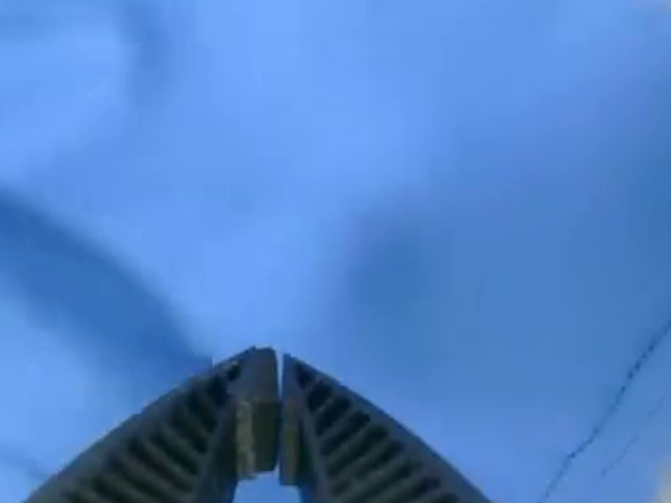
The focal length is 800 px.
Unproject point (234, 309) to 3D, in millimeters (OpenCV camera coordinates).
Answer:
(-20, 12, 160)

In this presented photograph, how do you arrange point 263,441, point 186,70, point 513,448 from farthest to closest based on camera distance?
point 513,448, point 186,70, point 263,441

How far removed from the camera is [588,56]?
0.154 meters

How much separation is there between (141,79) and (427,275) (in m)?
0.067

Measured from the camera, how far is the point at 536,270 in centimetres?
16.2

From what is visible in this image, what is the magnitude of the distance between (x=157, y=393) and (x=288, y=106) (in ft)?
0.207

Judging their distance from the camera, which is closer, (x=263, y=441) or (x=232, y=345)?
(x=263, y=441)

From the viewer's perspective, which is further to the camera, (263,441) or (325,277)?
(325,277)

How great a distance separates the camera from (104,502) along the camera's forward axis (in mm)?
93

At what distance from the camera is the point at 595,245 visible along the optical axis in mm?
162

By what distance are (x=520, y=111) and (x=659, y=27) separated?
0.100 feet

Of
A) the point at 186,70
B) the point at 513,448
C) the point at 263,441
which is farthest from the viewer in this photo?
the point at 513,448

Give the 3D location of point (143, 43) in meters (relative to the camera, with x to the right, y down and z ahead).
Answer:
(-0.035, -0.038, 0.147)

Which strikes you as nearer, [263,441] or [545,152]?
[263,441]

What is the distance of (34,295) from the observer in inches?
6.14

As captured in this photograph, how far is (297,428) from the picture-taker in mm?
118

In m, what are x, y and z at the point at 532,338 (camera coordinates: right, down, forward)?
(0.040, 0.018, 0.166)

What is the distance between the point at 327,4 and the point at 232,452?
82mm

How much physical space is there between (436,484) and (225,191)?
0.248ft

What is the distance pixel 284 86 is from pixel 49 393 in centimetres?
7.7

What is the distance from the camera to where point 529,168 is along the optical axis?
0.158 m

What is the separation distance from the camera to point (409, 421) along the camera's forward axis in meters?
0.168

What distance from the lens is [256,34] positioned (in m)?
0.148
